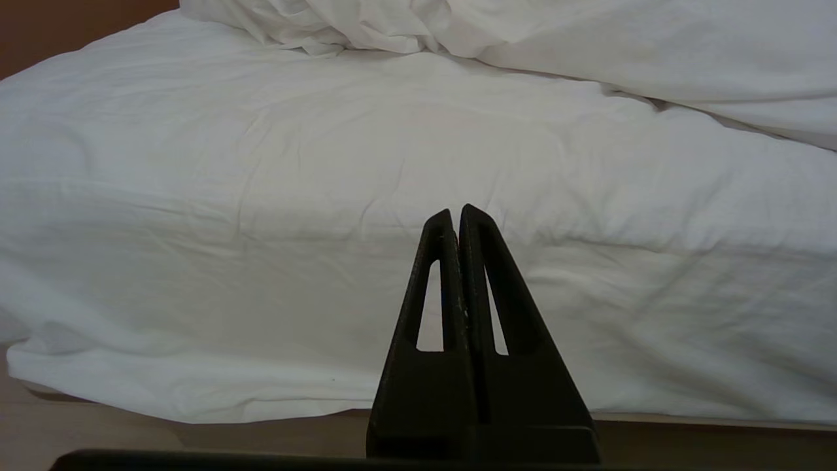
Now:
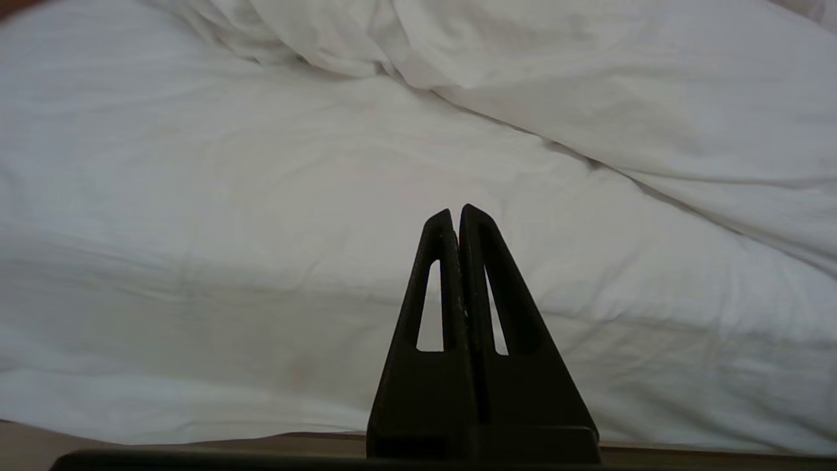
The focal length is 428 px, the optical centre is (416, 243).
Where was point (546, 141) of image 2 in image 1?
[605, 87]
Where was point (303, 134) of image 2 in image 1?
[350, 97]
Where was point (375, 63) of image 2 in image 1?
[418, 38]
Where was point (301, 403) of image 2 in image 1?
[363, 377]
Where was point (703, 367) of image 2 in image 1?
[834, 307]
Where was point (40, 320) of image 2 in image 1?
[108, 294]
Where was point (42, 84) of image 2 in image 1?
[113, 78]
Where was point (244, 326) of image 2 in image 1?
[300, 284]
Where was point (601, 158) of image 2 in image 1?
[669, 96]
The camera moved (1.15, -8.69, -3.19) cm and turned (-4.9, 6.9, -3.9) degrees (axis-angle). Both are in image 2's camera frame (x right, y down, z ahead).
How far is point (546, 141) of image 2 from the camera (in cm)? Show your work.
Match in image 1: (605, 87)
Lens distortion: small
With the camera's turn undone = (605, 87) rotated by (4.9, -6.9, 3.9) degrees = (562, 64)
Parallax in y = 64 - 141 = -77 px
Pixels from centre = 64 - 243 = -179 px
Depth = (focal length * move down - pixels from centre * move ahead) / parallax = (428 * (-8.69) - (-179) * (-3.19)) / (-77) = (-3719.32 - 571.01) / (-77) = -4290.33 / (-77) = 55.7 cm
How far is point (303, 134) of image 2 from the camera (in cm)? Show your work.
Match in image 1: (350, 97)
Lens distortion: small
With the camera's turn undone = (350, 97) rotated by (4.9, -6.9, 3.9) degrees = (305, 44)
Parallax in y = 44 - 134 = -90 px
Pixels from centre = 44 - 243 = -199 px
Depth = (focal length * move down - pixels from centre * move ahead) / parallax = (428 * (-8.69) - (-199) * (-3.19)) / (-90) = (-3719.32 - 634.81) / (-90) = -4354.13 / (-90) = 48.4 cm
